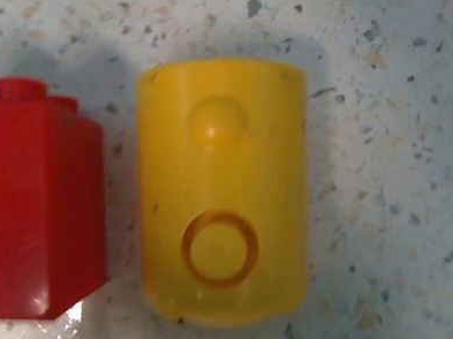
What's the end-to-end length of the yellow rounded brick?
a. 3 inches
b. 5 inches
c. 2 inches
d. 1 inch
c.
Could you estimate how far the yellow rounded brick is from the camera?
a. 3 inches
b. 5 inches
a.
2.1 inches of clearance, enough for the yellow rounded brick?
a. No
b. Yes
b.
